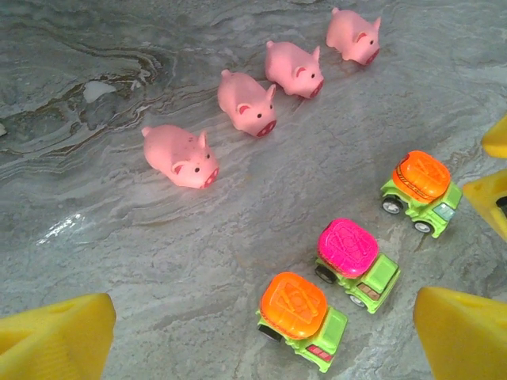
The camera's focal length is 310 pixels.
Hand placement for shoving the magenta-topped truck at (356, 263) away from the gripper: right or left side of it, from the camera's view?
Left
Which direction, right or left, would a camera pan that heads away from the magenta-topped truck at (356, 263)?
Left
